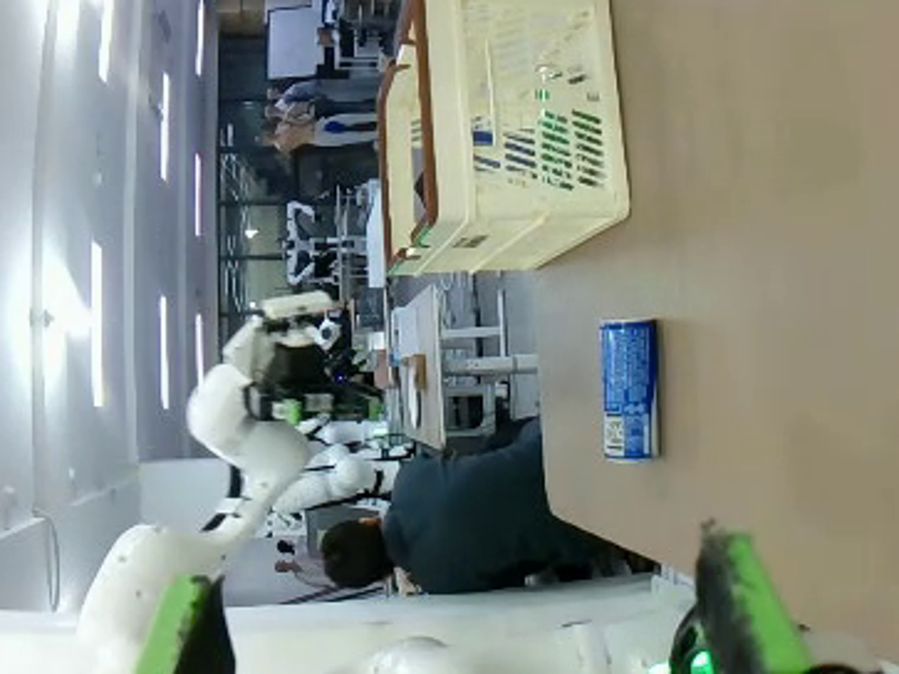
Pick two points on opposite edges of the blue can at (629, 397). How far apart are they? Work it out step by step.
True span ≈ 13.1 cm
Opposite edges: (629, 320), (629, 459)
Span in pixels = 459 - 320 = 139 px
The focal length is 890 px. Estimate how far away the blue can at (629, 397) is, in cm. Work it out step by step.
Depth = focal length × true span / span in pixels = 890 × 13.1 / 139 = 83.9 cm
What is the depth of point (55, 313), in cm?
383.1
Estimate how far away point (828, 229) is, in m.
0.55
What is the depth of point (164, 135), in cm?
490.3
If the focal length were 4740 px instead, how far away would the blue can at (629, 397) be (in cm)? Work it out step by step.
Depth = focal length × true span / span in pixels = 4740 × 13.1 / 139 = 446.7 cm
